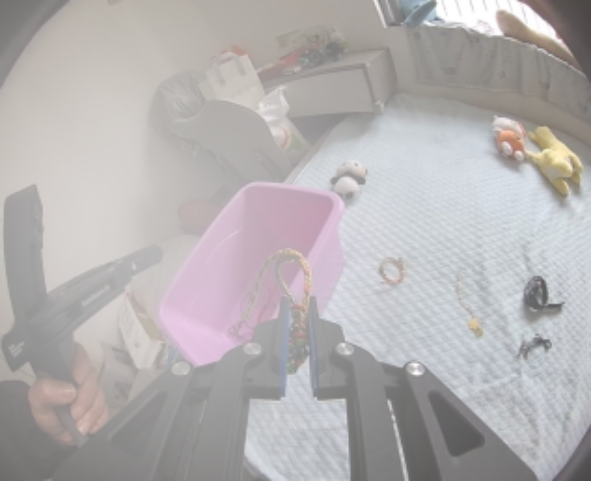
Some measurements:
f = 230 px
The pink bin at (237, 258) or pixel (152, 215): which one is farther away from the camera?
pixel (152, 215)
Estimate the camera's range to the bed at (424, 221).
476 mm
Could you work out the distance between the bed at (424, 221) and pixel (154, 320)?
1170 mm
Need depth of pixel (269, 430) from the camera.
352 mm
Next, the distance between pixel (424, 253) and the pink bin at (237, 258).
424 mm
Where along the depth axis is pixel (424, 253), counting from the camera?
436 mm
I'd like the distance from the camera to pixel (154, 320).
927 mm
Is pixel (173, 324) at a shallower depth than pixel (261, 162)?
yep
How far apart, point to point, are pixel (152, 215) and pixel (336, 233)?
1143 mm
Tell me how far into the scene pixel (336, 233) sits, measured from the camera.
393 mm
